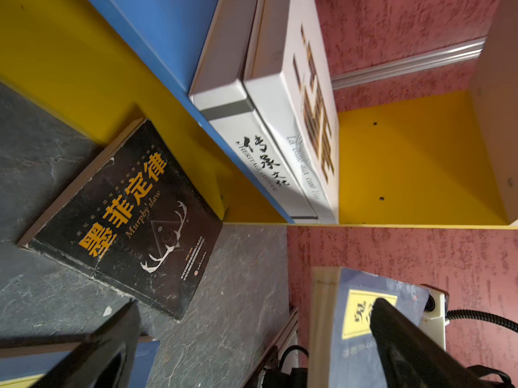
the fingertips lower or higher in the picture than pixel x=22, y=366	higher
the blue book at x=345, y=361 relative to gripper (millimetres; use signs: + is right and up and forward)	60, -81, 25
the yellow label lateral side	right
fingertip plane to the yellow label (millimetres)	52
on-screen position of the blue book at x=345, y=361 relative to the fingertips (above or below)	below
